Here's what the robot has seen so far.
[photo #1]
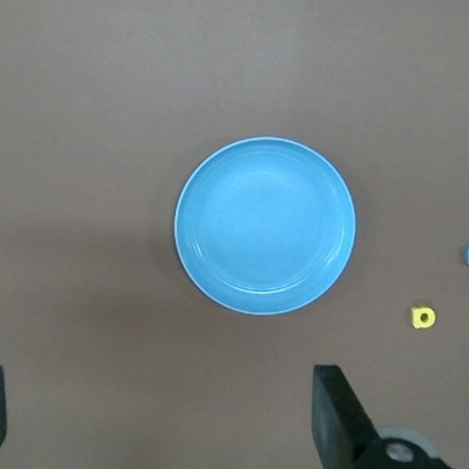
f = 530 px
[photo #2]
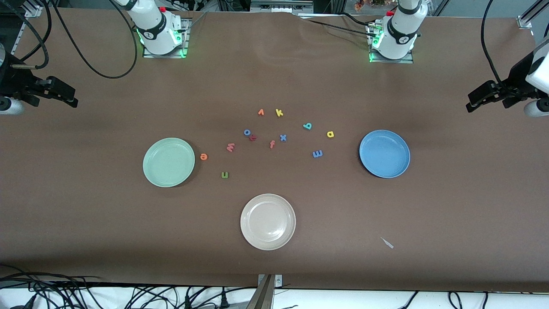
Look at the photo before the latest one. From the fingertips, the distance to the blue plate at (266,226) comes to 43.6 centimeters.
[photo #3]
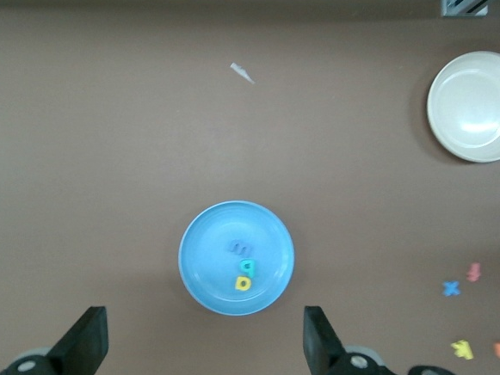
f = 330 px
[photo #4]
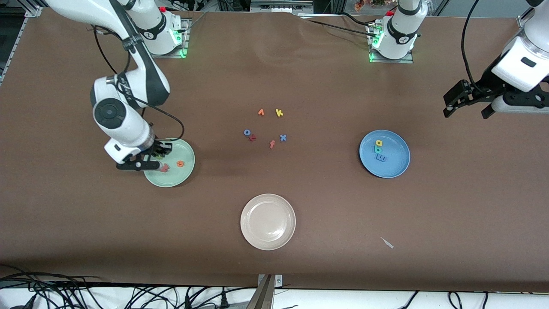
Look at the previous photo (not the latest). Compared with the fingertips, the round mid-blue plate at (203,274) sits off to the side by 3.2 centimeters left.
